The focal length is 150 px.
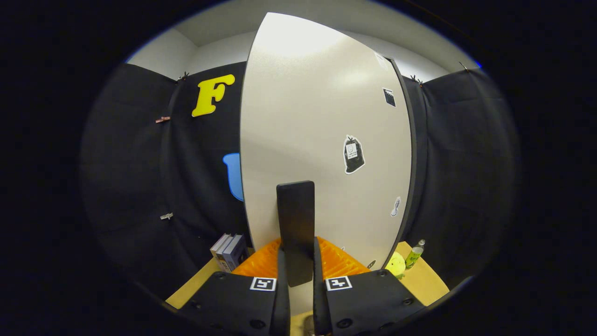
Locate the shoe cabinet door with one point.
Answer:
(316,140)

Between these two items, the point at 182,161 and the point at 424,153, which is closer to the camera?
the point at 182,161

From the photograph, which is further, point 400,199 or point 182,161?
point 182,161

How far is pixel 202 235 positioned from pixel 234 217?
1.062 feet

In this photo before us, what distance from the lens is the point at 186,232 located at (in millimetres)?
746

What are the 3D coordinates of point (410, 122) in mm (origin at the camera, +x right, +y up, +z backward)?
(251, 138, -270)

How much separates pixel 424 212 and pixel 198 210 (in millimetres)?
1579

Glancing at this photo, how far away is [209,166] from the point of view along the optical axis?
0.758 m

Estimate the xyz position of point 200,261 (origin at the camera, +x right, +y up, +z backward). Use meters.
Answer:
(-0.766, -0.755, -0.768)

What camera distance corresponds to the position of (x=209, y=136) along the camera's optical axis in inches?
29.01

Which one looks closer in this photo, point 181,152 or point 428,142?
point 181,152

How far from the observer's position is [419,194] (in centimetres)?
89.3

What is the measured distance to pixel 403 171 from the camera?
27.4 centimetres

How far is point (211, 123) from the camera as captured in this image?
728 millimetres

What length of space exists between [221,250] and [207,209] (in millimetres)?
455

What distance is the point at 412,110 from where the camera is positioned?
0.885 feet

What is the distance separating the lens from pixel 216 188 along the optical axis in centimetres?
77.5

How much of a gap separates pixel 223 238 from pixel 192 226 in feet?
1.584
